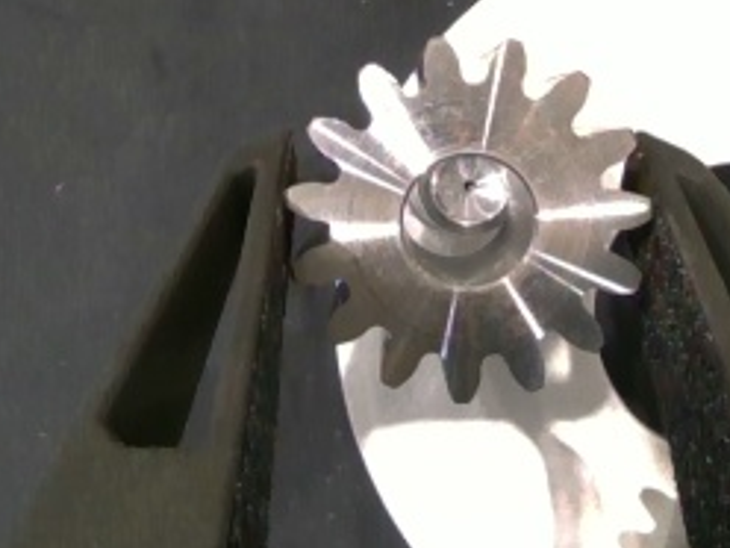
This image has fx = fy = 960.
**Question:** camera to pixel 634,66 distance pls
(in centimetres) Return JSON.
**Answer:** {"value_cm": 15.6}

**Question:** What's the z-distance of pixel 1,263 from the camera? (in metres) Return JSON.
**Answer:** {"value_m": 0.167}

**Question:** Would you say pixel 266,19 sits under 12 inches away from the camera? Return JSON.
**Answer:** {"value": true}

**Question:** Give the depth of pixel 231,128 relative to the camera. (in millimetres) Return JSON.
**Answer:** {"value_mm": 164}

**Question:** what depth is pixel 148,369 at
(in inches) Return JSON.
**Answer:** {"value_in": 3.4}

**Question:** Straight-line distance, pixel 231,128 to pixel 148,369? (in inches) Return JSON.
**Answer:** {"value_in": 3.4}

